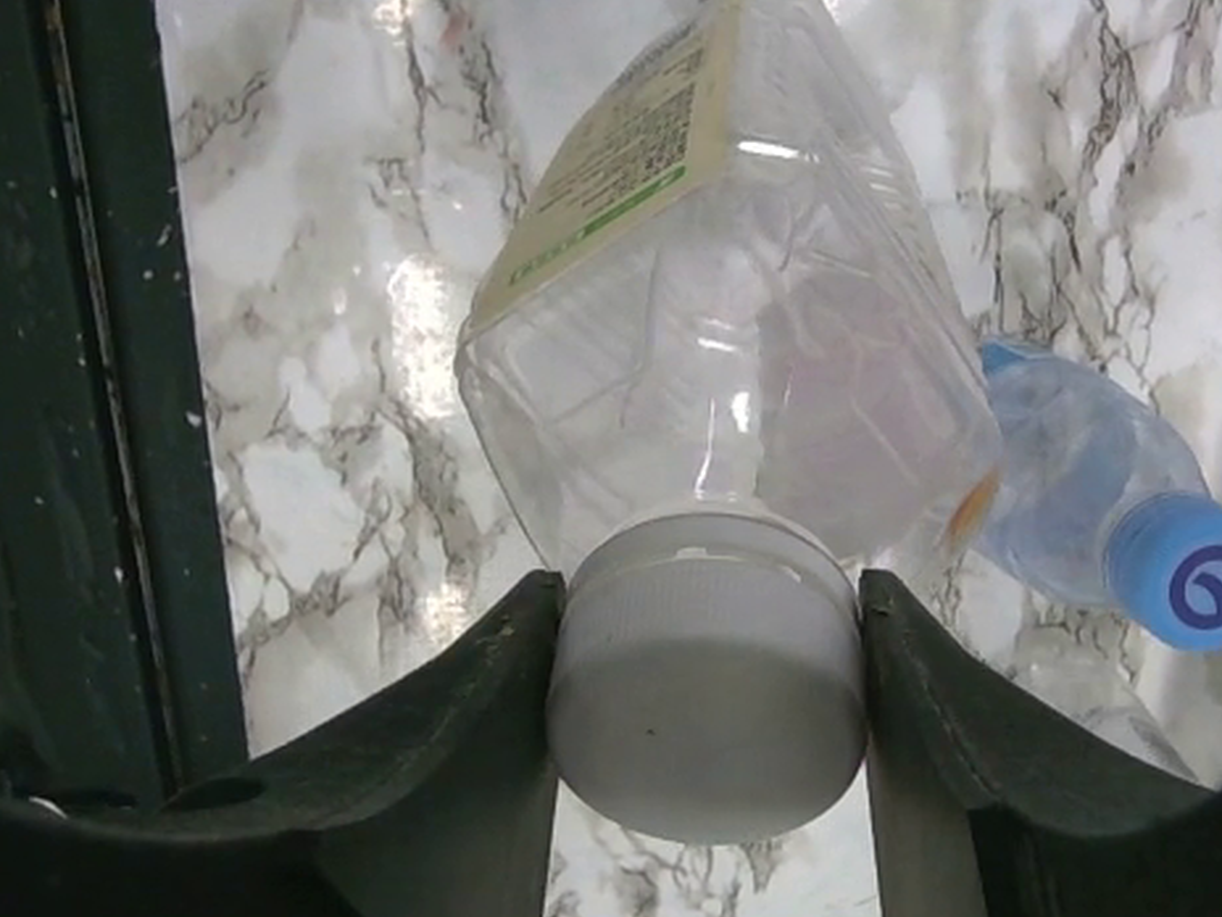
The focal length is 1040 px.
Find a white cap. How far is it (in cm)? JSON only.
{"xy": [704, 691], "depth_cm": 12.2}
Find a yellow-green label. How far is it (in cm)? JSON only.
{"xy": [641, 140], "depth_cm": 19.2}
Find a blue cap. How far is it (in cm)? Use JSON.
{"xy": [1191, 573], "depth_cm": 21.8}
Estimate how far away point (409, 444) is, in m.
0.37
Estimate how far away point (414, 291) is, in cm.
35.2
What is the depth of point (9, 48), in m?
0.32
